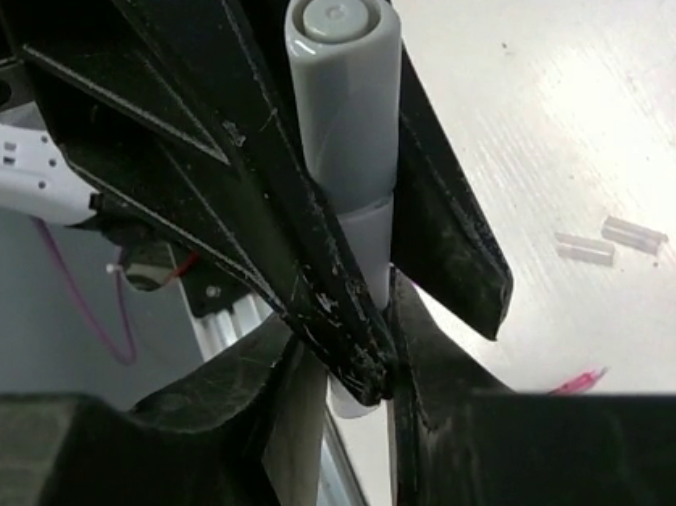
From where this photo was taken, how far away is the spot at pixel [54, 86]? 4.5in.
What's the z-distance of the spot at pixel [415, 128] from the camera? 3.6in.
Range to the spot at pixel [321, 271]? 3.6in.
Which one's nearer, the spot at pixel [586, 327] or the spot at pixel [196, 171]? The spot at pixel [196, 171].
Range to the spot at pixel [659, 282]? 17.1in.
Can you tell how far the spot at pixel [481, 266] is from the camera? 3.8in.
what is distance between the spot at pixel [481, 266] and the spot at pixel [196, 171] 2.0in.
